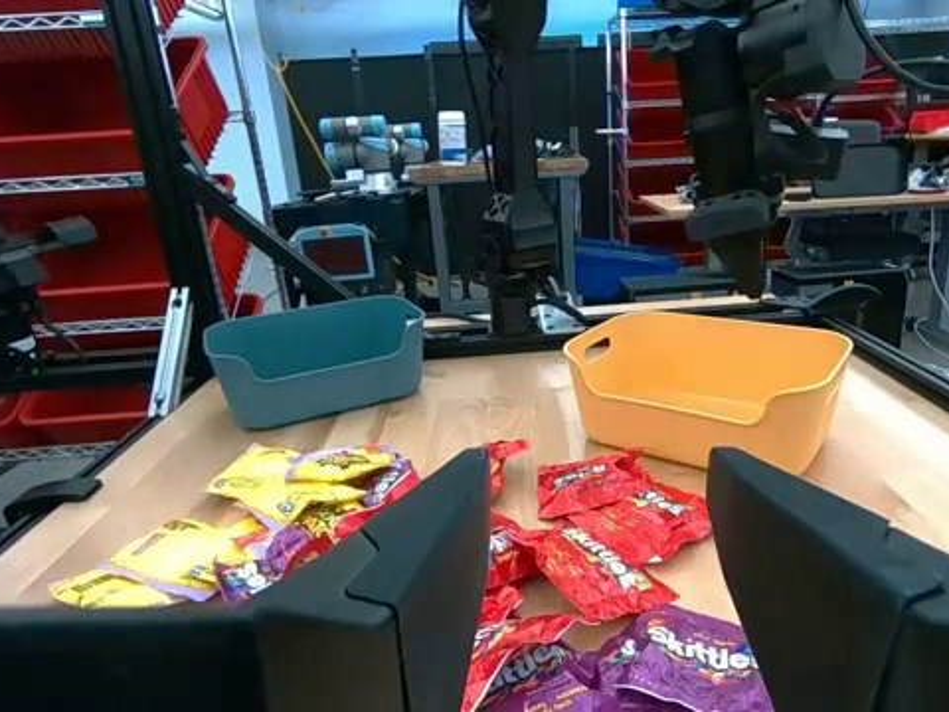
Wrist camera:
Which side of the purple packet at x=681, y=661 do I nudge, right or left, so it ends up closer to the middle of the image?
right

Which way must the camera pan, right or left, for the purple packet at x=681, y=661 to leave the frame without ever passing the middle?
left

